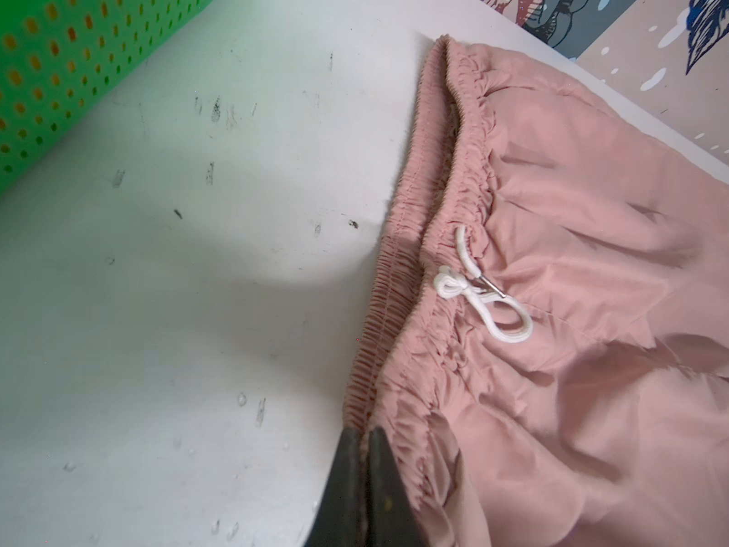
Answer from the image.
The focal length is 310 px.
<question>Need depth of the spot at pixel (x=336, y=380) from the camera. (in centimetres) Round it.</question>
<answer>17 centimetres</answer>
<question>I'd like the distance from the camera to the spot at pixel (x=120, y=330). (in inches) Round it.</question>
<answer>5 inches</answer>
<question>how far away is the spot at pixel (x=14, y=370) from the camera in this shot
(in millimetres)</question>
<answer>118 millimetres</answer>
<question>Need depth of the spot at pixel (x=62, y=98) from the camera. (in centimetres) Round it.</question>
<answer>11 centimetres</answer>
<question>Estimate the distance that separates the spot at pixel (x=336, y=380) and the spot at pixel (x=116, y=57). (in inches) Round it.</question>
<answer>7 inches</answer>
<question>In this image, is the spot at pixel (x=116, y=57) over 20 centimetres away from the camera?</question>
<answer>no</answer>
